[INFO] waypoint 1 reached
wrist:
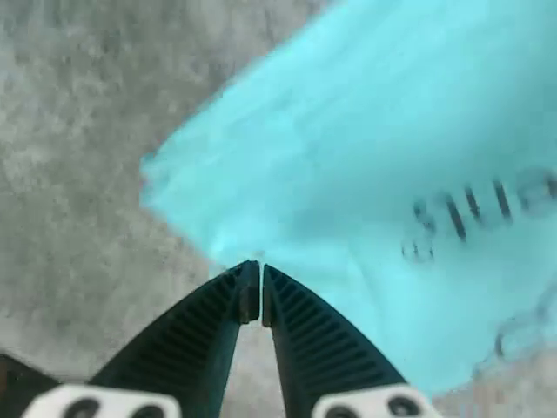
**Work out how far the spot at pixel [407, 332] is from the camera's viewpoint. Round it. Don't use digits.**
Twenty centimetres.

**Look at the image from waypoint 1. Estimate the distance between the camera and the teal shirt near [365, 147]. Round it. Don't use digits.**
Fifteen centimetres.

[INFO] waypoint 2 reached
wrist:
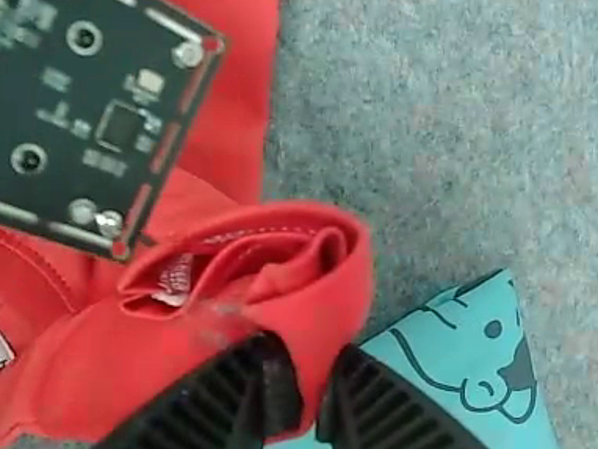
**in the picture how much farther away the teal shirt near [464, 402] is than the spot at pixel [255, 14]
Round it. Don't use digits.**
Six centimetres.

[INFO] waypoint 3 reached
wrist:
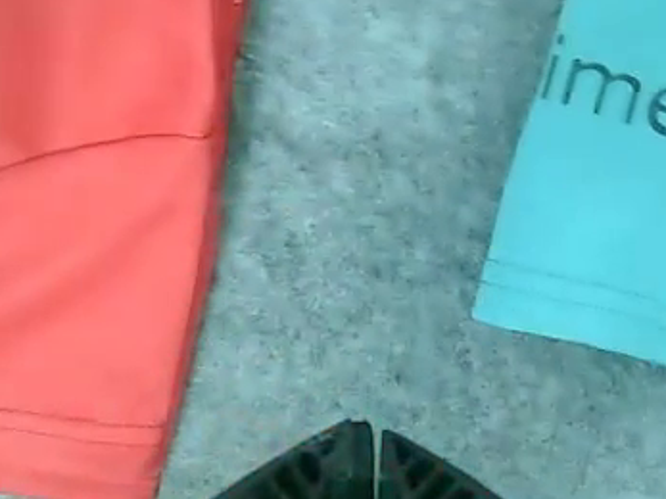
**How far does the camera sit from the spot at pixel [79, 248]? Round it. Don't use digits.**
Twenty-five centimetres.

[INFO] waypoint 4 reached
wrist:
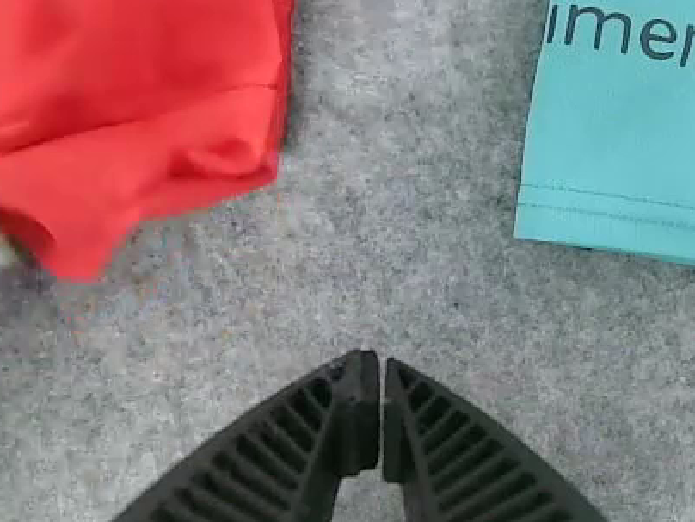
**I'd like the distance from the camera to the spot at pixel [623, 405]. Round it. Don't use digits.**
Twenty-seven centimetres.

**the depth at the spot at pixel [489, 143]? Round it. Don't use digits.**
Twenty-six centimetres.

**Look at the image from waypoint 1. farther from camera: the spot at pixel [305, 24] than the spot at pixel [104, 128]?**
No.

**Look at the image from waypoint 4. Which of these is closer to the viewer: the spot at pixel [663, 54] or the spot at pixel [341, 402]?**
The spot at pixel [341, 402].

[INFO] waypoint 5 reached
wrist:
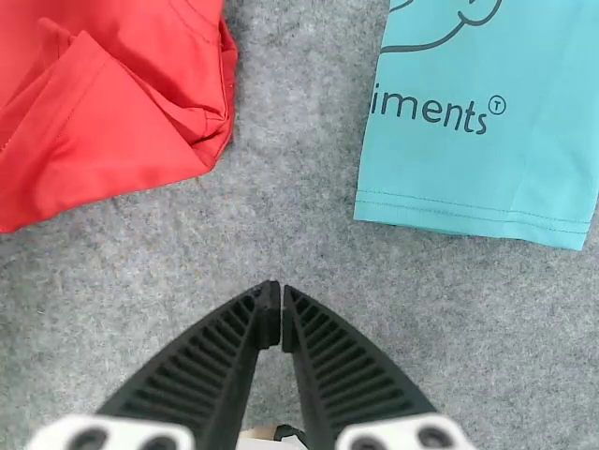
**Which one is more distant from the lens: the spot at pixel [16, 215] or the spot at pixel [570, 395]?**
The spot at pixel [570, 395].

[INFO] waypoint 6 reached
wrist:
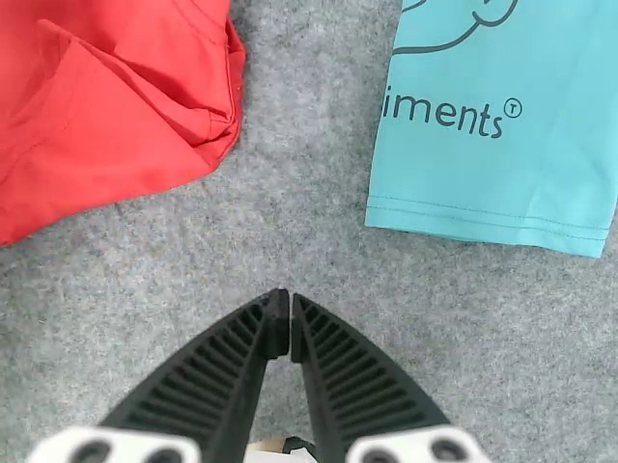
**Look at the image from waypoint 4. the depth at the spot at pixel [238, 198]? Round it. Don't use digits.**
Twenty-seven centimetres.

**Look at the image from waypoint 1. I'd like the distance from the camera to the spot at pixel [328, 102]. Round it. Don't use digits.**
Fourteen centimetres.

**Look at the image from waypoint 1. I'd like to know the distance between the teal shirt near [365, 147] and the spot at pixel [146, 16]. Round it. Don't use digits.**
Nine centimetres.

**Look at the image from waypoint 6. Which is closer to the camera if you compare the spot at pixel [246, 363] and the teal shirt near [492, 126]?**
The spot at pixel [246, 363].

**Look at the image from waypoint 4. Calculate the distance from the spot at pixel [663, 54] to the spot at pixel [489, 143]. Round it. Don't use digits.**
Six centimetres.

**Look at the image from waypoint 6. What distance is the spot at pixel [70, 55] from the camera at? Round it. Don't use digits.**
Twenty-three centimetres.

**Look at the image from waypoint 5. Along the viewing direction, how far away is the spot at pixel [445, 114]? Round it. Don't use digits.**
Twenty-four centimetres.

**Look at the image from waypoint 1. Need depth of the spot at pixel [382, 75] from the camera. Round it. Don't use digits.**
Fourteen centimetres.

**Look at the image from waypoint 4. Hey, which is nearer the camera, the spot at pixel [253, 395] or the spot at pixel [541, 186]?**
The spot at pixel [541, 186].

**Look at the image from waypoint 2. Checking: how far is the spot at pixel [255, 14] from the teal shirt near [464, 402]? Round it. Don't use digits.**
Twenty centimetres.

